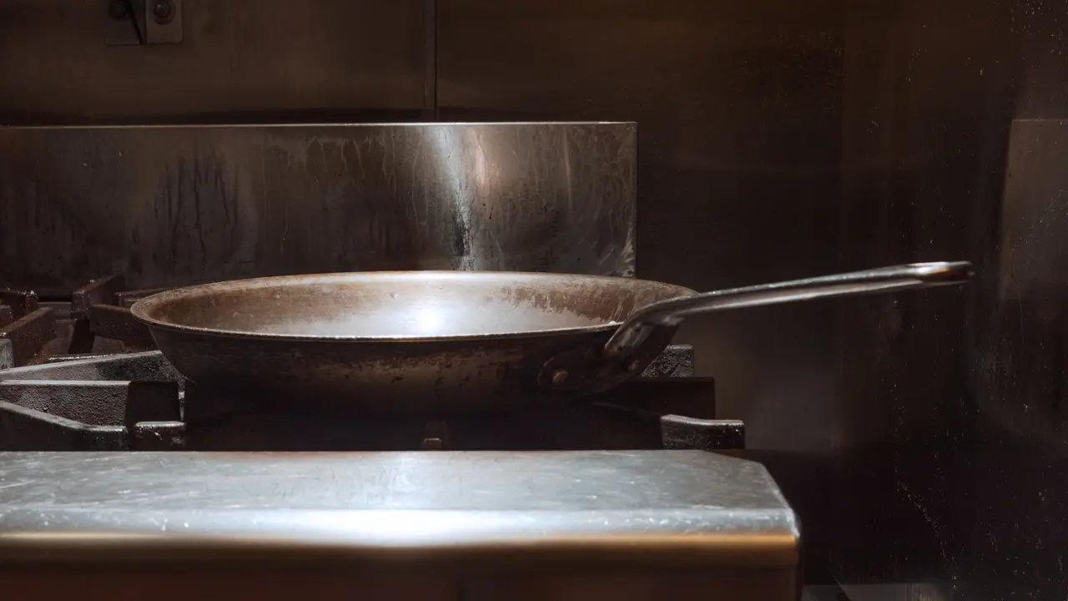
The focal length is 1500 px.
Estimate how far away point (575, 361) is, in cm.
81.5
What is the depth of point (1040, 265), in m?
0.945
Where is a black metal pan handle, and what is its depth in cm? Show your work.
Pixel: (784, 293)
Opposite edges: (607, 341), (969, 265)
Span in pixels = sqrt((969 - 607)**2 + (341 - 265)**2) = 370 px
True span ~ 18.0 cm
Depth = focal length * true span / span in pixels = 1500 * 18.0 / 370 = 73.0 cm
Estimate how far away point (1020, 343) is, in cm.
97.4
